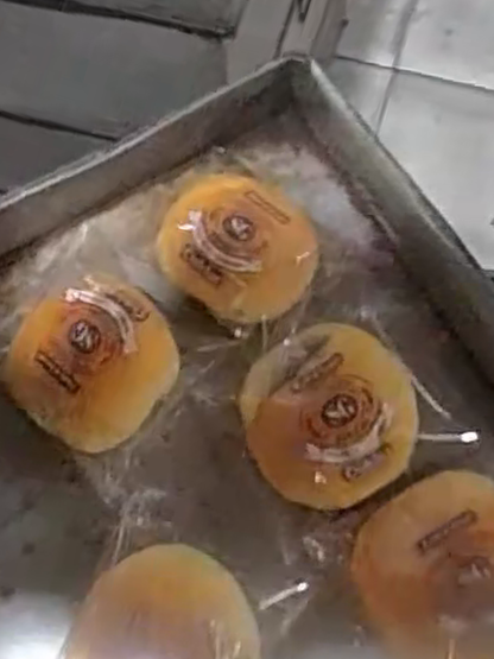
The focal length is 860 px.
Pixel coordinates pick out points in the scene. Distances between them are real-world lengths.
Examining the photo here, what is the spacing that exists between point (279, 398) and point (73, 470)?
0.398 ft

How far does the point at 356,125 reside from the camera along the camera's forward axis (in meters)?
0.49

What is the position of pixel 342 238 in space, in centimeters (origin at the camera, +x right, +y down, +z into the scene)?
(5.9, -5.6, 52.2)

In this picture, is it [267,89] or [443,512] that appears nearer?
[443,512]

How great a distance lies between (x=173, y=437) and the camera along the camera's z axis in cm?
49.9

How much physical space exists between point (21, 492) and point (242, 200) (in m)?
0.20

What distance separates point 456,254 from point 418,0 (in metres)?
0.93

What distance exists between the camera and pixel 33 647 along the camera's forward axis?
0.47 metres

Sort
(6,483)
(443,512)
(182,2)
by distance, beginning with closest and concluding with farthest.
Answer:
(443,512)
(6,483)
(182,2)

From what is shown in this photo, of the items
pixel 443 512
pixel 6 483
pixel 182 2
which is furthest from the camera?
pixel 182 2

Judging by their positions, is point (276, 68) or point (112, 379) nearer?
point (112, 379)

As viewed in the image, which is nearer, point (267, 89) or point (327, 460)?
point (327, 460)

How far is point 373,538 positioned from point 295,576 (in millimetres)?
47

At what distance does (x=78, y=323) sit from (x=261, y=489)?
13.5cm

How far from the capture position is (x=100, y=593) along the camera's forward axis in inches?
18.40

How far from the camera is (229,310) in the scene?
0.48 metres

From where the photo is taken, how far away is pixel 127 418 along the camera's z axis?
0.47 m

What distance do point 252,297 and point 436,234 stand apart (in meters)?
0.11

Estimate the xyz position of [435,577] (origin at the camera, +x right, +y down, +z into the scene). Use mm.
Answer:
(92, 121, 432)

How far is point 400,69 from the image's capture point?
1285mm

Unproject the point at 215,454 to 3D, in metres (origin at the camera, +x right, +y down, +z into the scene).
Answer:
(-0.017, 0.069, 0.491)

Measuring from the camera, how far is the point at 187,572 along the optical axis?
457mm

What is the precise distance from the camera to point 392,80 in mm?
1279
